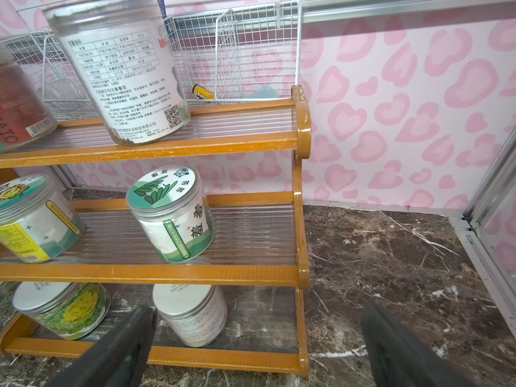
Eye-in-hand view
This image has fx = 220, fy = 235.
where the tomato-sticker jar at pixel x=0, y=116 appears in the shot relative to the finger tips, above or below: above
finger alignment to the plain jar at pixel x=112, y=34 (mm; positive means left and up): (107, 115)
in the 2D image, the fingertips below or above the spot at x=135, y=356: above
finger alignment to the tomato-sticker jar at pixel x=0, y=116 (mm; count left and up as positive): (271, 55)
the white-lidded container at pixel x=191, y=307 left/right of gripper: left
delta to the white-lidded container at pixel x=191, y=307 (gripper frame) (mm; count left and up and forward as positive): (82, -154, 123)
